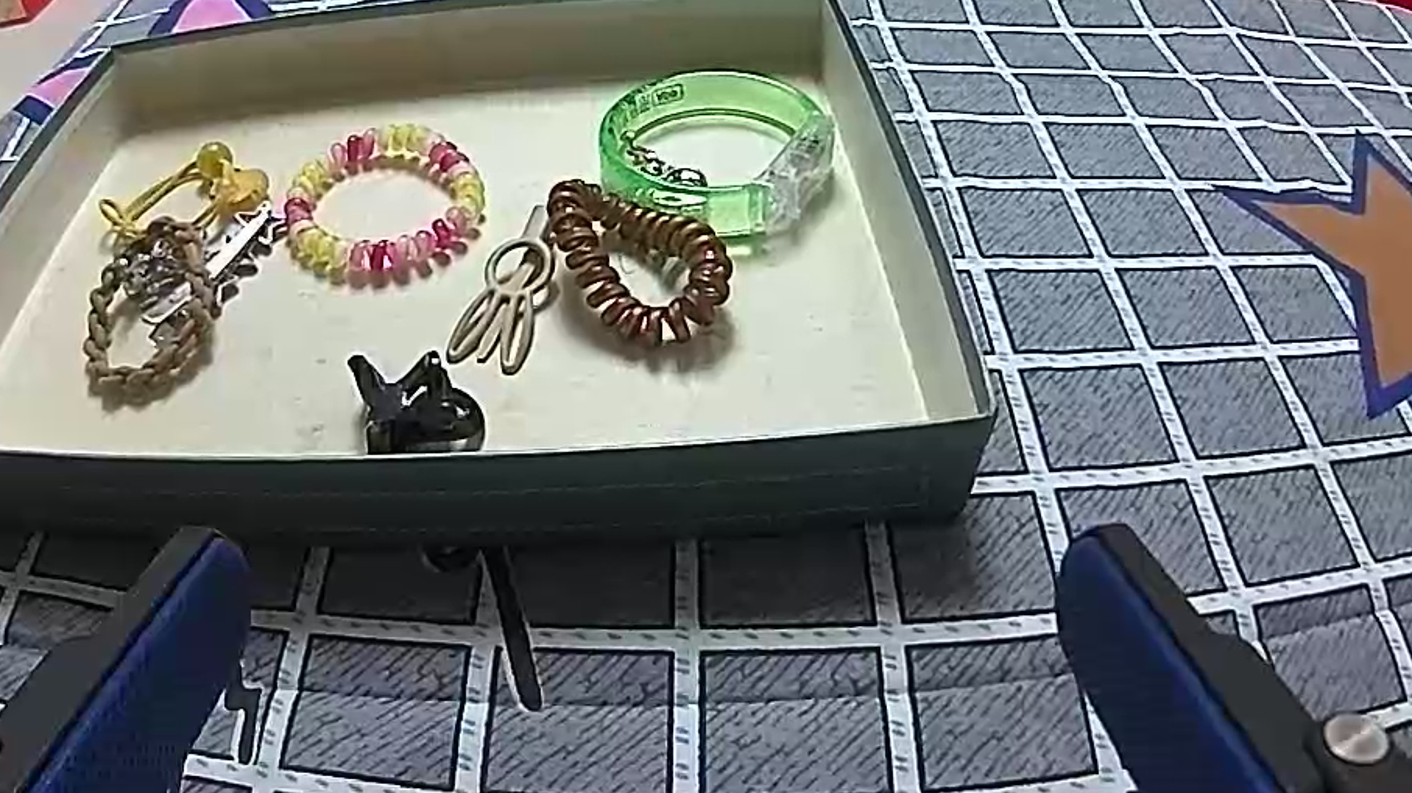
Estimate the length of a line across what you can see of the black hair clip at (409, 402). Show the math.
Physical size ≈ 2.7 cm
Opposite edges: (363, 404), (475, 401)
Size in pixels = sqrt((475 - 363)^2 + (404 - 401)^2) = 112 px
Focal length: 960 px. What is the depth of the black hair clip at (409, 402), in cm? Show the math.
Distance from the camera = focal length * physical size / size in pixels = 960 * 2.7 / 112 = 23.1 cm
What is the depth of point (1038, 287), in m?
0.266
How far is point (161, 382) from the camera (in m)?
0.249
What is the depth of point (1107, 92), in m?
0.343
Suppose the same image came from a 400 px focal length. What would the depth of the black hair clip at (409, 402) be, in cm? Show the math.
Distance from the camera = focal length * physical size / size in pixels = 400 * 2.7 / 112 = 9.6 cm
